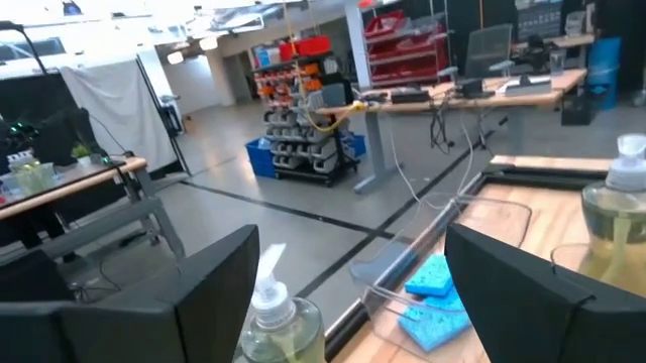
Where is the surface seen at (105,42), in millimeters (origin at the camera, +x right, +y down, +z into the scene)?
(-3100, -2000, 4548)

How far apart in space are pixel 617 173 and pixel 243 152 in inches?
199.67

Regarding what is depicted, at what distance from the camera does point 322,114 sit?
2944mm

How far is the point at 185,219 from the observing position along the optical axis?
332.2cm

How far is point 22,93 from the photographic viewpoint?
315.4 cm

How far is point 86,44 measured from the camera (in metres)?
4.363

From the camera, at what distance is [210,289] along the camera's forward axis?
71 mm

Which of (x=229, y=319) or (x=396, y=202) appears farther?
(x=396, y=202)

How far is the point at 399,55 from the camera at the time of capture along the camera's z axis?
4777 mm

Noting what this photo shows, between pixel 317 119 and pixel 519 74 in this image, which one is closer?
pixel 519 74

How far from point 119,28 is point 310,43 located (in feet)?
11.568

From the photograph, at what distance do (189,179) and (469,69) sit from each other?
382.7 cm

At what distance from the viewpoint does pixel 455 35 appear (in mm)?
4397

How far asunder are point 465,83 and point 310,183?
6.195 feet

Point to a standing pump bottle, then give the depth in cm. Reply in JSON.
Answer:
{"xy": [273, 321], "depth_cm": 22.5}

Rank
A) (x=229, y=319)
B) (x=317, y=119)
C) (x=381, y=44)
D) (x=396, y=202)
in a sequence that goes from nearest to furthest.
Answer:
1. (x=229, y=319)
2. (x=396, y=202)
3. (x=317, y=119)
4. (x=381, y=44)

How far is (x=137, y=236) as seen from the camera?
2.579 m

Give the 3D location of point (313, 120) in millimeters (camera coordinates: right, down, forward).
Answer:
(-113, -583, 2964)
